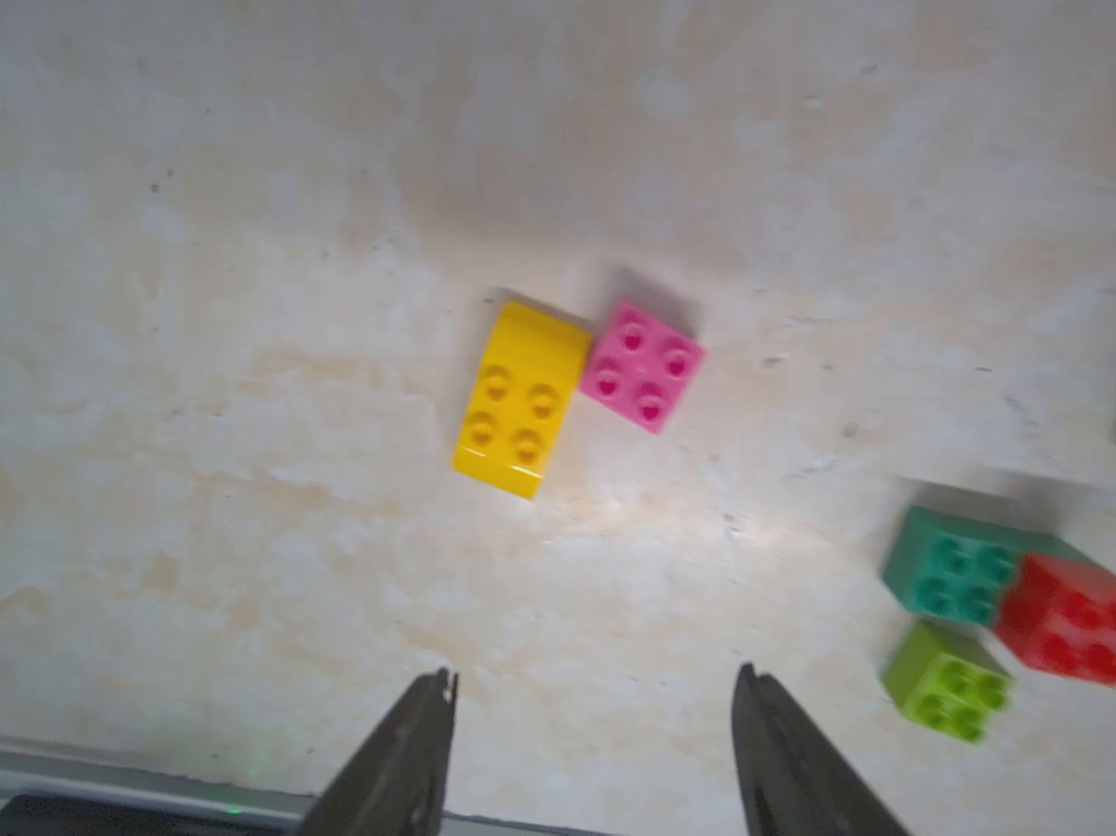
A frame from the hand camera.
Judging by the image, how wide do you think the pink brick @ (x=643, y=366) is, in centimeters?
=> 3.3
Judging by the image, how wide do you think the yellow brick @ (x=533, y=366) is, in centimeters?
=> 3.1
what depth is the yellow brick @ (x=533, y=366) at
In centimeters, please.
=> 17.5
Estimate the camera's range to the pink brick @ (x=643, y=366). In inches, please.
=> 6.9
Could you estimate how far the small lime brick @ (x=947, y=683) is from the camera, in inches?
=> 7.8
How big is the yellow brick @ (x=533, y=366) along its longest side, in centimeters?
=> 6.0
